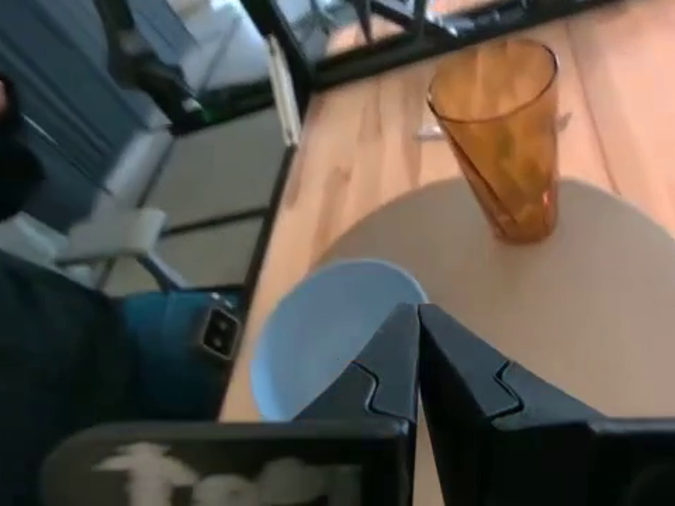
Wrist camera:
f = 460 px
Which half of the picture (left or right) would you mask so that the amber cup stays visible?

Left.

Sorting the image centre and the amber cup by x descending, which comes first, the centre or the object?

The object.

